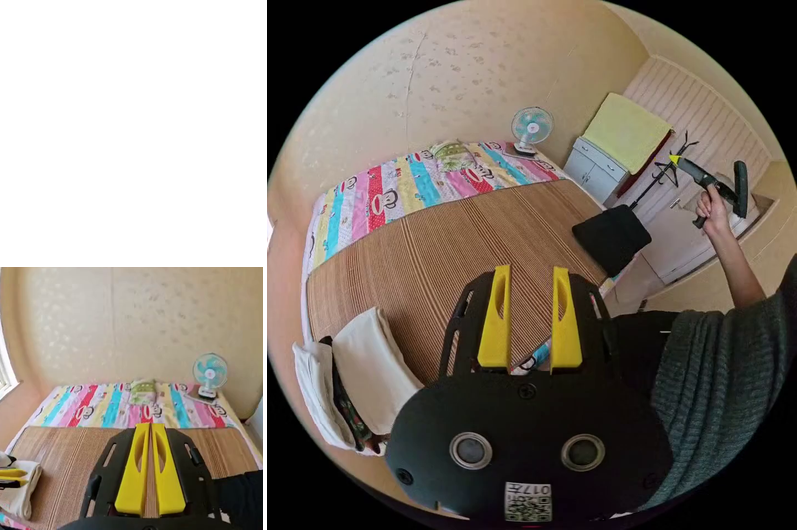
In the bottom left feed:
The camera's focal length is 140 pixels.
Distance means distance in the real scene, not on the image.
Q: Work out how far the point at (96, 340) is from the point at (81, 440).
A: 110 cm
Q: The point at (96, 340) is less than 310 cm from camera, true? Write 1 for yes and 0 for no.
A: 1
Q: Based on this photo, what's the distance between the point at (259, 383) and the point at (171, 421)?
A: 156 cm
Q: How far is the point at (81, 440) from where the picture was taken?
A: 101 cm
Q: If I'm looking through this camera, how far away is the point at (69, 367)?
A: 171 cm
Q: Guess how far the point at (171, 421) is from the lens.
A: 110 cm
